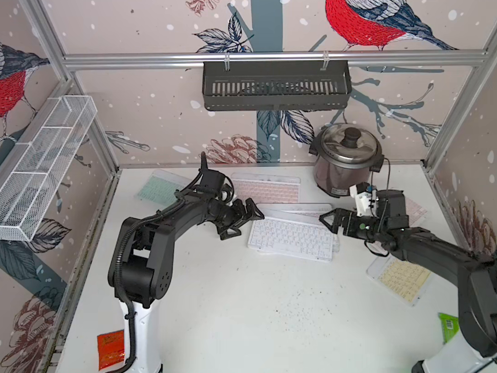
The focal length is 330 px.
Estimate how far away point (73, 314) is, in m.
0.895
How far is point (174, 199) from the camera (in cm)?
113.2
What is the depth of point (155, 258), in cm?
56.2
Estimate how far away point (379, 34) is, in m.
0.918
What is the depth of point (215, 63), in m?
0.925
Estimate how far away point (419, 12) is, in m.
0.876
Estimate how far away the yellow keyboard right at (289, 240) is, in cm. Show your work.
True size ≈ 24.9 cm
Endpoints: (248, 238), (330, 243)
Size in pixels = √((330 - 248)² + (243 - 238)²) = 82 px
Depth = focal length · true size / size in pixels = 330 · 24.9 / 82 = 100.2 cm
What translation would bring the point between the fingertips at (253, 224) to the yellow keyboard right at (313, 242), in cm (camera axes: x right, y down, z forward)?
18.2, 5.5, 1.0
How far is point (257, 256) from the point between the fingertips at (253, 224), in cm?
9.9
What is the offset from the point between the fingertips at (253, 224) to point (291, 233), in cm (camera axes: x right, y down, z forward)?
11.5, 3.1, 1.6
